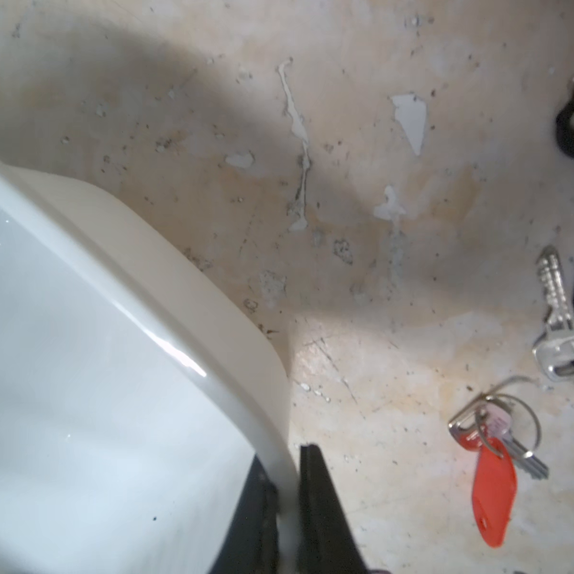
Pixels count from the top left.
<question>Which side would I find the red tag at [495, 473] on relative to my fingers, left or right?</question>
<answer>Should be right.</answer>
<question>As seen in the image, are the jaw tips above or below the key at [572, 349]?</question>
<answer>In the image, the jaw tips are below the key at [572, 349].</answer>
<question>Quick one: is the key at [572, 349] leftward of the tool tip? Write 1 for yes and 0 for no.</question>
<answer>0</answer>
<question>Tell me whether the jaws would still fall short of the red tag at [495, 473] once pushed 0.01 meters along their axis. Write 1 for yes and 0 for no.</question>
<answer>1</answer>
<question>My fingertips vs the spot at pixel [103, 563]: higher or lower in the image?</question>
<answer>In the image, the fingertips appear higher than the spot at pixel [103, 563].</answer>
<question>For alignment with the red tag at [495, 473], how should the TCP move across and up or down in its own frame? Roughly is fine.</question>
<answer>The gripper should go 10 centimeters to the right and 5 centimeters down.</answer>
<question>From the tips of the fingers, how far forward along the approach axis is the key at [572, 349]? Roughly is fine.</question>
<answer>4 centimeters.</answer>
